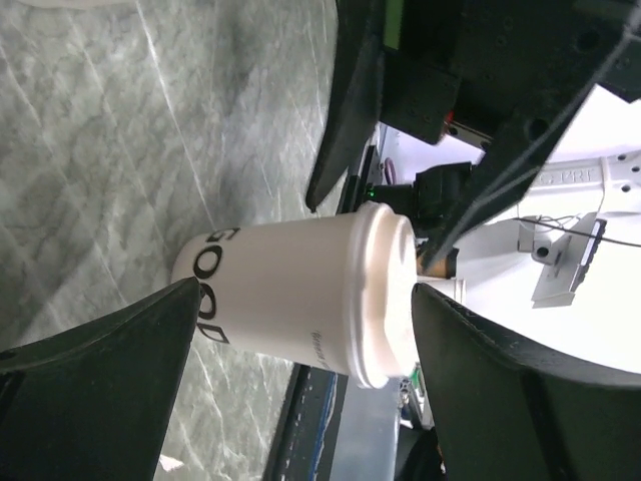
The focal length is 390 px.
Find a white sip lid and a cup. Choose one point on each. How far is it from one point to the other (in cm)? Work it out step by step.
White sip lid: at (388, 351), depth ≈ 16.4 cm
Cup: at (312, 291), depth ≈ 16.6 cm
Difference in the image plane ≈ 4.0 cm
Depth difference = 16.6 - 16.4 = 0.2 cm
Straight-line distance = √(difference in the image plane² + depth difference²) = √(4.0² + 0.2²) = 4.0 cm
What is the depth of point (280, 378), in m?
0.330
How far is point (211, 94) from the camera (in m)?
0.242
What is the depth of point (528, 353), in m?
0.081
